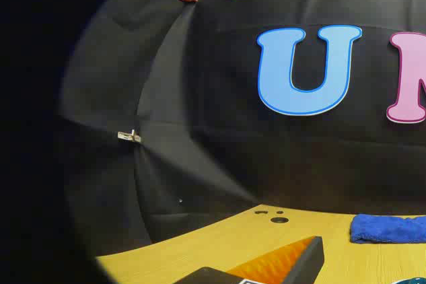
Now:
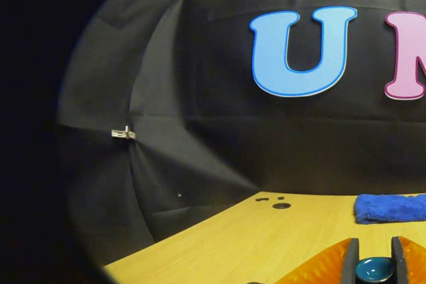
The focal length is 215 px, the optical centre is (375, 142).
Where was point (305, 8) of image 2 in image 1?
[312, 25]
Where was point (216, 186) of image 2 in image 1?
[216, 195]
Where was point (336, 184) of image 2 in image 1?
[334, 202]
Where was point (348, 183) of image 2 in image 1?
[347, 202]
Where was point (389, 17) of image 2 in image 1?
[394, 37]
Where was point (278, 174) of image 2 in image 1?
[278, 189]
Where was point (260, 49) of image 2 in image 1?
[266, 65]
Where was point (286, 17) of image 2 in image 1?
[292, 34]
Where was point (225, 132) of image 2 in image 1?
[228, 145]
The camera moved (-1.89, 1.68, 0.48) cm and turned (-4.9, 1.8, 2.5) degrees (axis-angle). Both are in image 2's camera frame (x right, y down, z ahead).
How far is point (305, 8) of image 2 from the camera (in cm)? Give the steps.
In image 1: (312, 25)
Lens distortion: too large to triangulate
Depth by eye ≈ 53.2 cm
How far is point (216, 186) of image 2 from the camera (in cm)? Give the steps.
In image 1: (216, 195)
Lens distortion: too large to triangulate
Depth by eye ≈ 56.8 cm
